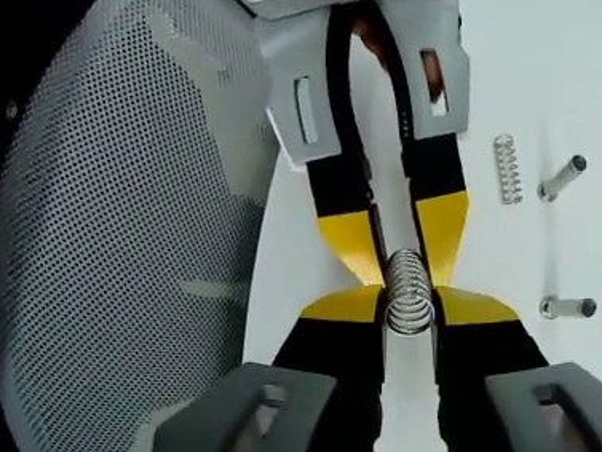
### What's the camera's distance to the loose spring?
Depth: 21.4cm.

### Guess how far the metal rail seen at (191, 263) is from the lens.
This image doesn't seem to have a metal rail in it.

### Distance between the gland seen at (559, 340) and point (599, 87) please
The camera can't see the gland from here.

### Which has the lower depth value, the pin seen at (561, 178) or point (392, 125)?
The pin seen at (561, 178) is nearer the lens.

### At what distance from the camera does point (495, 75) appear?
It's 23.8cm away.

